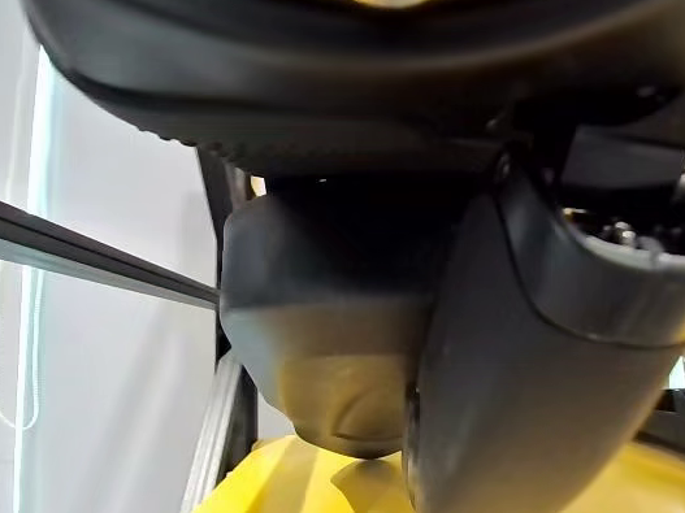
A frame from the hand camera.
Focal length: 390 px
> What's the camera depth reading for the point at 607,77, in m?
0.048 m
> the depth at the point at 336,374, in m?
0.094 m
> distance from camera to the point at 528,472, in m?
0.075 m
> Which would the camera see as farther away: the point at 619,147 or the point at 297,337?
The point at 297,337
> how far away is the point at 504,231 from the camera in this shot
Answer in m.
0.058 m
